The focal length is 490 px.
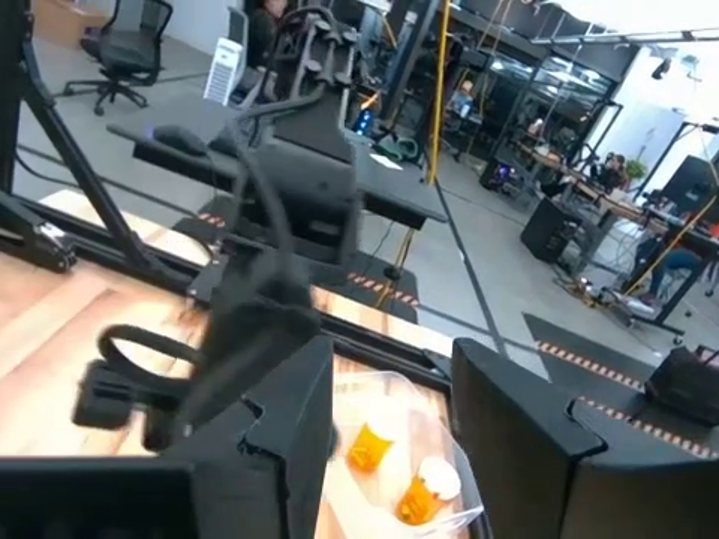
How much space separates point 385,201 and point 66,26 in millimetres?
4620

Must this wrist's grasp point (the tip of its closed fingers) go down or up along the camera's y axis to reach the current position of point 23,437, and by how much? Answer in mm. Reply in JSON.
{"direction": "down", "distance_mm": 135}

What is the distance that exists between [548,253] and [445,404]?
4.744 m

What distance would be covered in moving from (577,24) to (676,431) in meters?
4.587

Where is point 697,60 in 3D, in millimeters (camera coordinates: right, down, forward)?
(3569, -2208, 5150)

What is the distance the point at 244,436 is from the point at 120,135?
1.124 meters

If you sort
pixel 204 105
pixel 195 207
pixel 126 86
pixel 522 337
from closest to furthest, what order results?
pixel 204 105 → pixel 195 207 → pixel 522 337 → pixel 126 86

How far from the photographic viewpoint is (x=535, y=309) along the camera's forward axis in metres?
3.762

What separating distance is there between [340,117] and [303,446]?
323 mm

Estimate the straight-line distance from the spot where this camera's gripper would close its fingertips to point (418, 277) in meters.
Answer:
3.330

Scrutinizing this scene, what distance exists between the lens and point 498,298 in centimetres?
364.9

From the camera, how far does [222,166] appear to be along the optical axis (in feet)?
3.516

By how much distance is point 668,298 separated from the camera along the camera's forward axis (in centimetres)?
458.8

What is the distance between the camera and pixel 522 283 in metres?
4.176

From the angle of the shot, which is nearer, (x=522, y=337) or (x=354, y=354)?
(x=354, y=354)

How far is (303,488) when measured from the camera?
0.072 m

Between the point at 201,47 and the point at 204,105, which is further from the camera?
the point at 201,47

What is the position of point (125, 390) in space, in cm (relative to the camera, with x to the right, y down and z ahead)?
(-15.2, 7.8, 31.1)

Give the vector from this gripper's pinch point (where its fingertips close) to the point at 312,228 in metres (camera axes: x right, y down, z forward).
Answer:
(-0.038, -0.044, 0.191)

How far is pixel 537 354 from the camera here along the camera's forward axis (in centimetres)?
307.7

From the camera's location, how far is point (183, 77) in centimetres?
453.0

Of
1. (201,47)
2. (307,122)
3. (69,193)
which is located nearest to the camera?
(307,122)

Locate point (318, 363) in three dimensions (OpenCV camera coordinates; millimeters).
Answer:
(-8, 17, 90)

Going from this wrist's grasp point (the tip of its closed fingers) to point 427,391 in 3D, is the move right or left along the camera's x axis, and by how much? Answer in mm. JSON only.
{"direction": "right", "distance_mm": 96}

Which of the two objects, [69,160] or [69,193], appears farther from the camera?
[69,193]

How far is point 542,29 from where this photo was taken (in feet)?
18.256

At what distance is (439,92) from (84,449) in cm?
115.2
